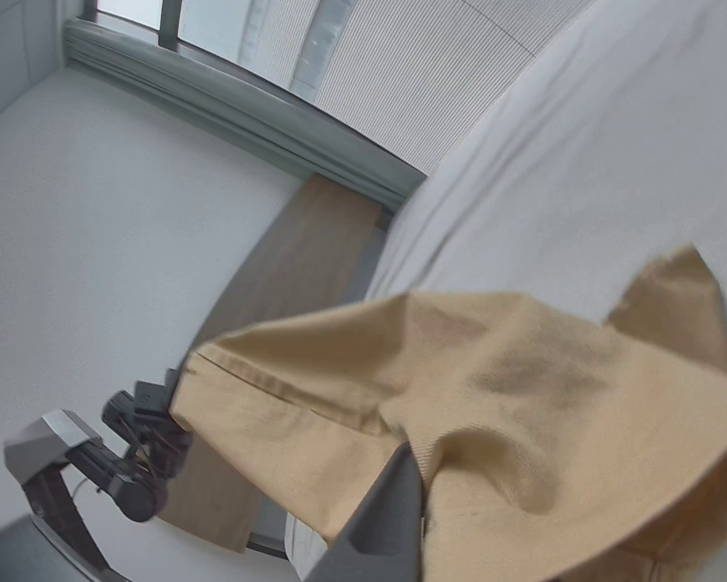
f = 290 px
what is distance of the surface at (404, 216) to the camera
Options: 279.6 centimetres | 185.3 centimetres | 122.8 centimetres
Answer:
122.8 centimetres
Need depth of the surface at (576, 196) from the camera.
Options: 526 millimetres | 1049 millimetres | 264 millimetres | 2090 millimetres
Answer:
264 millimetres
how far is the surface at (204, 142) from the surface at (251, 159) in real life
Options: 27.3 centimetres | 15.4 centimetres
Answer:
27.3 centimetres
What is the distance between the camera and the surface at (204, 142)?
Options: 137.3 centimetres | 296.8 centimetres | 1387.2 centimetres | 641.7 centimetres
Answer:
137.3 centimetres
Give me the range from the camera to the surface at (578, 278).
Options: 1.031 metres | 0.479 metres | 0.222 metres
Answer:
0.222 metres
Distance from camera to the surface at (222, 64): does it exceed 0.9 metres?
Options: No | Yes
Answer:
Yes
